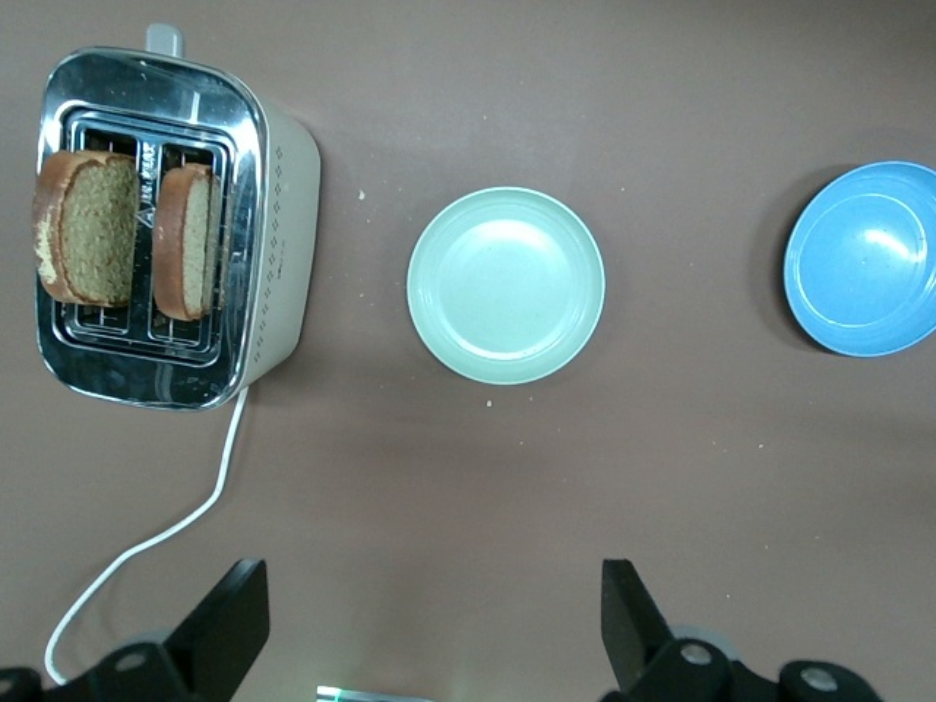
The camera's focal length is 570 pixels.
Straight-line range from the fingertips to the mint-green plate at pixel (505, 285): 0.446 meters.
Relative to the gripper, the toaster at pixel (280, 176) is on the left.
The along-axis distance from the fingertips to the toaster at pixel (280, 176) works out to 0.282 meters.
Per the wrist feed, pointing the jaws at the toaster at pixel (280, 176) needs a move up.
